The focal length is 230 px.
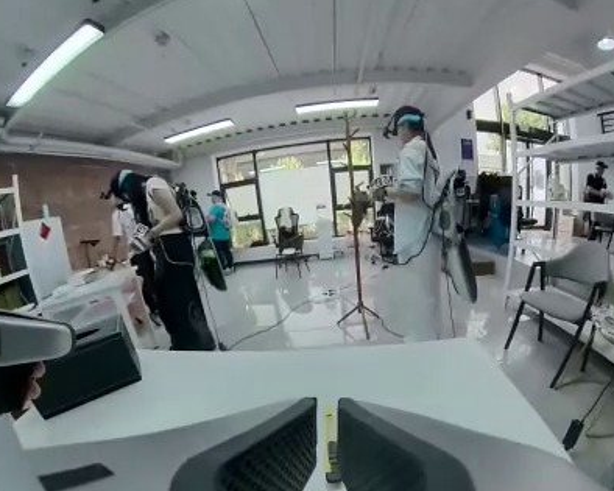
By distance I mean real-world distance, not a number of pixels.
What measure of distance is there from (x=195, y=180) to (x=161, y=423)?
5.395 metres

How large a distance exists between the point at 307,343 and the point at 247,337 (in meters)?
0.615

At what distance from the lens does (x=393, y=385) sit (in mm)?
264

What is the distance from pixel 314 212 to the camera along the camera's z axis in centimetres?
462.8

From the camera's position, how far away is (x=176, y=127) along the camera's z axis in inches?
148.52

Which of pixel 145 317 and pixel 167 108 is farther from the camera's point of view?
pixel 167 108

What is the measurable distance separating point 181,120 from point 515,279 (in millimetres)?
5298

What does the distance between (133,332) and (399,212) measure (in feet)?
5.877

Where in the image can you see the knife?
(331, 441)

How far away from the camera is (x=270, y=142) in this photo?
4.563 m

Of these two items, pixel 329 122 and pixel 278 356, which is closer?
pixel 278 356

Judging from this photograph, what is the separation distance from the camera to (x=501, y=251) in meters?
2.936

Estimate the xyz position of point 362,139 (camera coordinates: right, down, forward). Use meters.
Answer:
(0.997, -2.023, 4.307)

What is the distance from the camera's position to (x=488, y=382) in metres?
0.221

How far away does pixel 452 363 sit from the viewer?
0.277m

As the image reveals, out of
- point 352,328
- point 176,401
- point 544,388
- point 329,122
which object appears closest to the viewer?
point 176,401

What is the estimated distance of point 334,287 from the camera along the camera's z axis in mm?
2965

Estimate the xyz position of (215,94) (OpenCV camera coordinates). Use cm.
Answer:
(-126.7, -210.5, 302.6)
